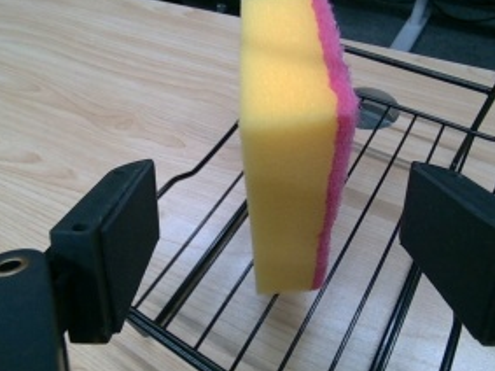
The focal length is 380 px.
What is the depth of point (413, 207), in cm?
9.5
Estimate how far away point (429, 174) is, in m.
0.090
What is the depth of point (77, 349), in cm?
20.0
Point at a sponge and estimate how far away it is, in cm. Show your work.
Pixel: (291, 139)
Edges: (242, 138), (352, 138)
Size in the image = 352 − 242 = 110 px
Physical size ≈ 2.8 cm
Depth = focal length × physical size / size in the image = 380 × 2.8 / 110 = 9.7 cm
